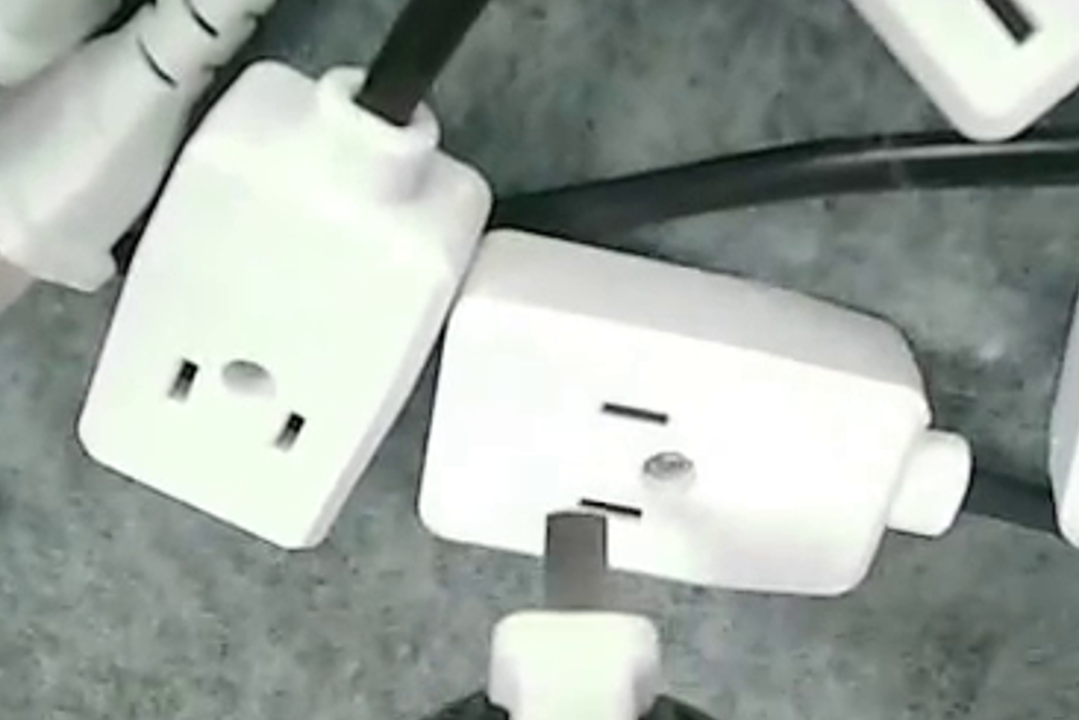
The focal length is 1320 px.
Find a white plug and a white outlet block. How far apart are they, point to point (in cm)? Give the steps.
White plug: at (568, 686), depth ≈ 12.2 cm
White outlet block: at (680, 412), depth ≈ 14.0 cm
Difference in the image plane ≈ 2.8 cm
Depth difference = 14.0 − 12.2 = 1.8 cm
Straight-line distance = √(difference in the image plane² + depth difference²) = √(2.8² + 1.8²) = 3.3 cm
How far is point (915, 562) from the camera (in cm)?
16.5
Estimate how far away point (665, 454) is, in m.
0.146
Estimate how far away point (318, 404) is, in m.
0.144
